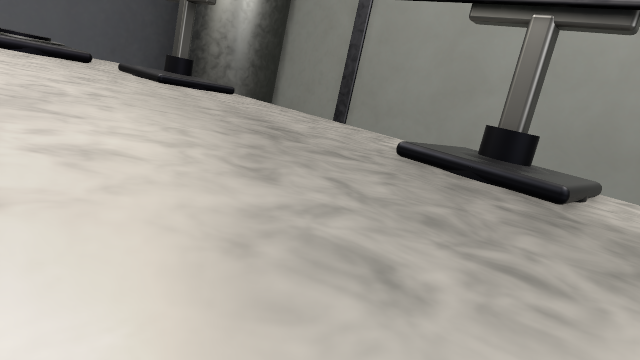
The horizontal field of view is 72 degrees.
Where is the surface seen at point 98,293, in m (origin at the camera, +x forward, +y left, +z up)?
(0.154, 0.078, -0.040)

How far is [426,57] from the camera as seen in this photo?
2.87 m

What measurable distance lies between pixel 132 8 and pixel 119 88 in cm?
367.5

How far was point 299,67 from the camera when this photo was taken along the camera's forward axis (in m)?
3.62

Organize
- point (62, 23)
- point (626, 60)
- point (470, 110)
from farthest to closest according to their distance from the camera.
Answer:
point (62, 23) → point (470, 110) → point (626, 60)

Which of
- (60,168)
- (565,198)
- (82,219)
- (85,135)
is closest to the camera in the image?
(82,219)

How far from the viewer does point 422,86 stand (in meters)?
2.89

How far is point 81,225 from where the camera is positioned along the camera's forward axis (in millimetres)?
206

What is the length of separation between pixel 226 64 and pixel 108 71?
2.22 metres

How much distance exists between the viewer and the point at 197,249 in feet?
0.68

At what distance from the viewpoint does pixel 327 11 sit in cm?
341.5

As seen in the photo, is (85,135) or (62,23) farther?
(62,23)

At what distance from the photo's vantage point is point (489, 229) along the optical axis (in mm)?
375

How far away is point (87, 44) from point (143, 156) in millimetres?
4115

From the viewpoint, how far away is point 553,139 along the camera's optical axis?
7.831 ft

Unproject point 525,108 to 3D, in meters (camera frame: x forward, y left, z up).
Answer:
(0.732, -0.343, 0.119)

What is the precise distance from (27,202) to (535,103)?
2.451 feet

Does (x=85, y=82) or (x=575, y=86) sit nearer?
(x=85, y=82)

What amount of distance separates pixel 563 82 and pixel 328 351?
2624 millimetres

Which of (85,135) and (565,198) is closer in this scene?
(85,135)

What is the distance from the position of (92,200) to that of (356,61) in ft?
10.26

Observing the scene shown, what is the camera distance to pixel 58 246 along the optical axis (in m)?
0.18

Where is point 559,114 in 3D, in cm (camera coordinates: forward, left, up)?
(236.6, -129.3, 35.4)
